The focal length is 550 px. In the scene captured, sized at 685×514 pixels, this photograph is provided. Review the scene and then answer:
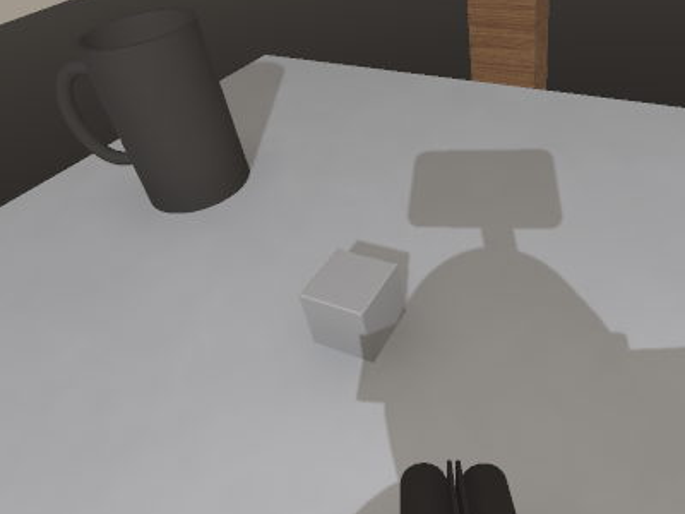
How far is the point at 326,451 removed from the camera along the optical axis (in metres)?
0.23

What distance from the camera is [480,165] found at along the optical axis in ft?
1.18

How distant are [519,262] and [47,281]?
27.8cm

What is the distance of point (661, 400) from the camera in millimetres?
215

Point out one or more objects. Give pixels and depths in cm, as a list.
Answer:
- block (353,304): 24.2 cm

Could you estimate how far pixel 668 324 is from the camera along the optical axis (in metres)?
0.24

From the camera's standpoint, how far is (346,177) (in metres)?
0.38

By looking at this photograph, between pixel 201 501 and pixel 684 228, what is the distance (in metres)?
0.26

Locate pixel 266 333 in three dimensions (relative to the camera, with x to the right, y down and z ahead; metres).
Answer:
(-0.037, 0.037, 0.286)

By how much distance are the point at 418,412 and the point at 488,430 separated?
3.0cm

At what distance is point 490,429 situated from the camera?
223 mm

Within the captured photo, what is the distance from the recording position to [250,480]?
23.0 cm

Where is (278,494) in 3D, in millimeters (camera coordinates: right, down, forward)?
(-23, 89, 224)

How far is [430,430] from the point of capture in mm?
228

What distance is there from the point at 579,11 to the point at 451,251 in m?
2.66
